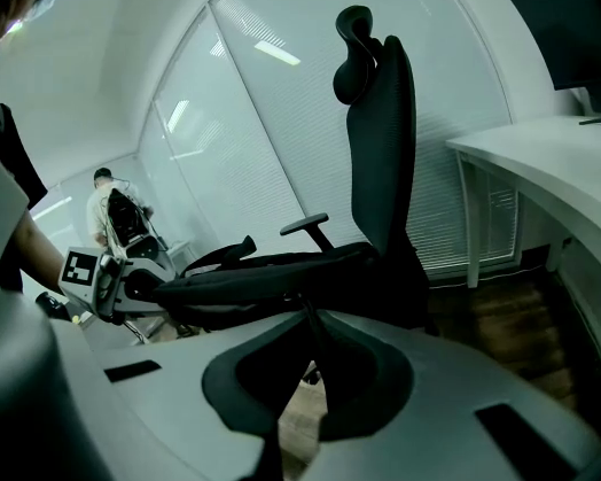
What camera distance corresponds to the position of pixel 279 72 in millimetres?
691

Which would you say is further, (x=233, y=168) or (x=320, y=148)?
(x=233, y=168)

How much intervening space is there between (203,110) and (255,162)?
641mm

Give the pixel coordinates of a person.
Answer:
(99, 208)

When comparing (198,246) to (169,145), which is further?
(198,246)

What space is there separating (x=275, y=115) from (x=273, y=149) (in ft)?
0.671

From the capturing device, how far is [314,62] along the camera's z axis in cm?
59.6

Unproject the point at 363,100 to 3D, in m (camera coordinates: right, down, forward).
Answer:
(0.180, -0.405, 0.391)

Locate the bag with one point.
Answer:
(276,279)

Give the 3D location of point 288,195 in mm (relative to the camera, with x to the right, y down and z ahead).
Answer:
(-79, -286, 1085)

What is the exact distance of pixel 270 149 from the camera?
0.973 m

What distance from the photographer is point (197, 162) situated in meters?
1.307

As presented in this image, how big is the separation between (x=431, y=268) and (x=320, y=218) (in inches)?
29.46

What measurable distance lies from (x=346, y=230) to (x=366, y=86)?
782 mm

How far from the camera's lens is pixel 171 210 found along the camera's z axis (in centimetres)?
194.1

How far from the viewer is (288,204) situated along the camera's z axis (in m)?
1.122

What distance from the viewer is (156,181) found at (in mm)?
1821

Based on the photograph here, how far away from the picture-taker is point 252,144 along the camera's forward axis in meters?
1.001

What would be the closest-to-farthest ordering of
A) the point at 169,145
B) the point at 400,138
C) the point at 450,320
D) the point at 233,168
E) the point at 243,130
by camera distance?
the point at 400,138, the point at 450,320, the point at 243,130, the point at 233,168, the point at 169,145
